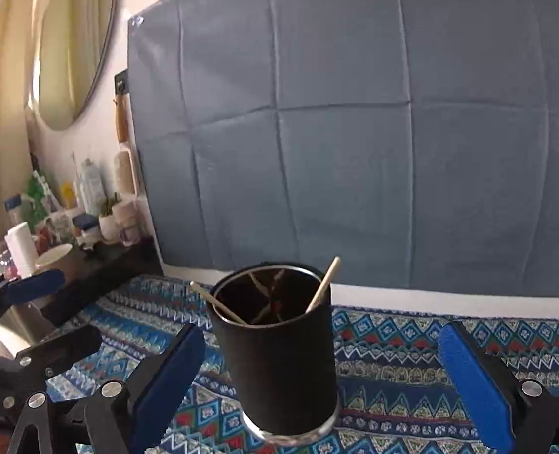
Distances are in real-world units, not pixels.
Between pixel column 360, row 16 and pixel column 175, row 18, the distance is 37.1 cm.
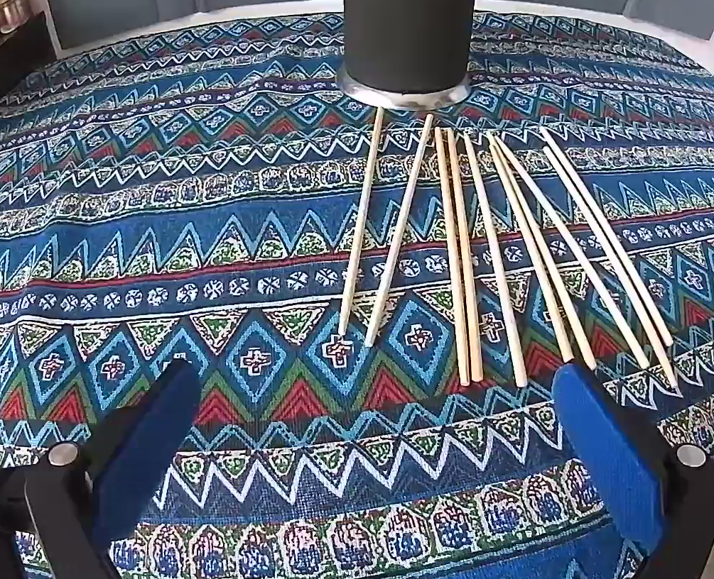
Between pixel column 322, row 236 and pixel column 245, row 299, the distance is 5.6 cm.
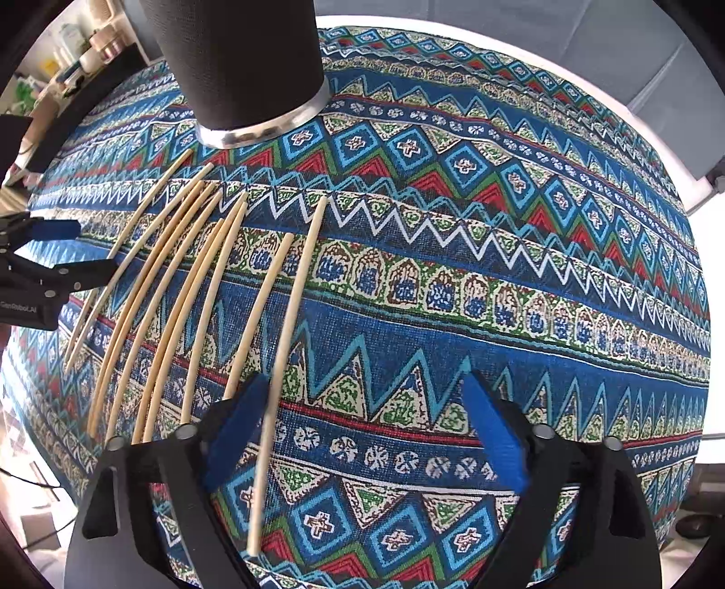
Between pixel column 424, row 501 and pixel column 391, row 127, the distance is 21.8 cm.
